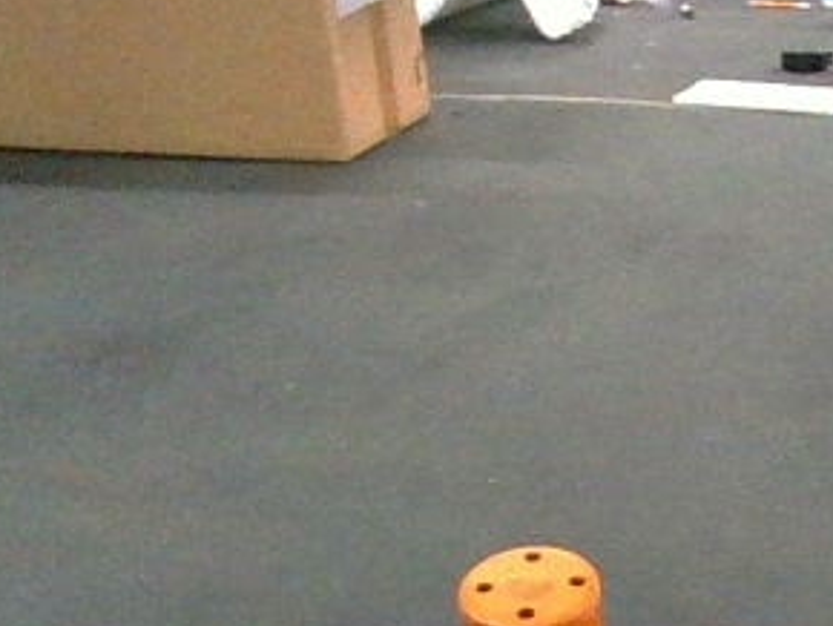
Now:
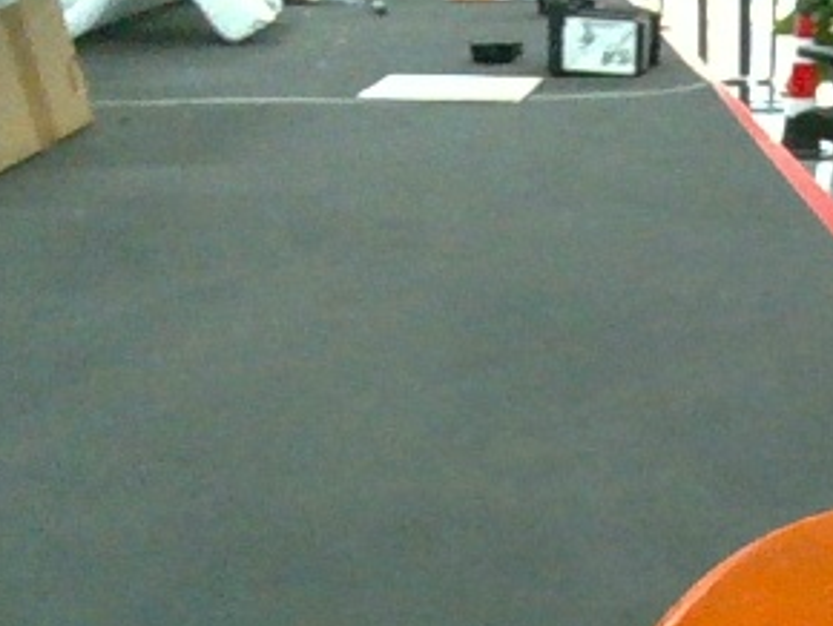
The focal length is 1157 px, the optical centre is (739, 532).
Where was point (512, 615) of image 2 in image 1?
out of view
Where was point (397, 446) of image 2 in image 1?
[743, 482]
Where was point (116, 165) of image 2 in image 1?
[451, 157]
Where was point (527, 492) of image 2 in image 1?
out of view
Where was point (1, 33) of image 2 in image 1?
[366, 28]
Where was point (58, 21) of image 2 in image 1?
[412, 18]
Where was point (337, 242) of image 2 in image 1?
[664, 252]
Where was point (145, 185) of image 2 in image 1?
[478, 179]
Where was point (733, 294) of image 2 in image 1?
out of view
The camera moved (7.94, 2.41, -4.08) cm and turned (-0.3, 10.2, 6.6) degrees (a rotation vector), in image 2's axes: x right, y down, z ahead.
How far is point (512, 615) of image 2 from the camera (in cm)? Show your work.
Match in image 1: out of view, so can't triangulate
Depth by eye: about 49.5 cm
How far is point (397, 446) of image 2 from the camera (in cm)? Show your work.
Match in image 1: (743, 482)
Lens distortion: small
Without the rotation = (743, 482) rotated by (0.3, -10.2, -6.6) degrees = (529, 487)
Disparity in x = 529 - 397 = 132 px
Pixels from centre = 529 - 739 = -210 px
Depth = (focal length * move right - pixels from centre * move ahead) / disparity = (1157 * 7.94 - (-210) * (-4.08)) / 132 = (9186.58 - 856.8) / 132 = 8329.78 / 132 = 63.1 cm
